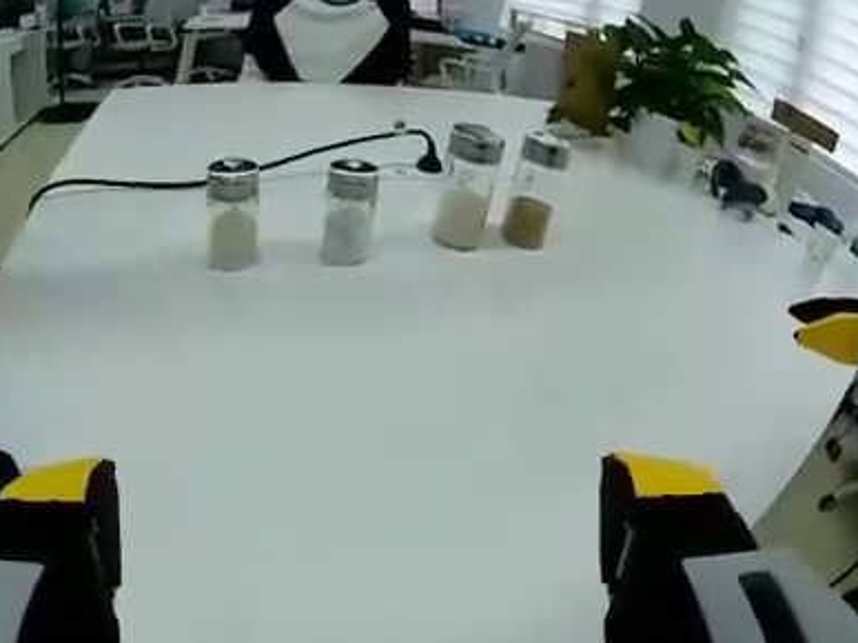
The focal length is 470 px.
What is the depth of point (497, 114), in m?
1.091
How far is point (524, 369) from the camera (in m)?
0.339
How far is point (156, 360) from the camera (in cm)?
30.3
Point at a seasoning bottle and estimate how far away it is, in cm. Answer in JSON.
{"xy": [473, 147], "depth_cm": 43.0}
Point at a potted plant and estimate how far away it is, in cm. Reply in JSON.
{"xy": [675, 80], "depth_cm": 80.9}
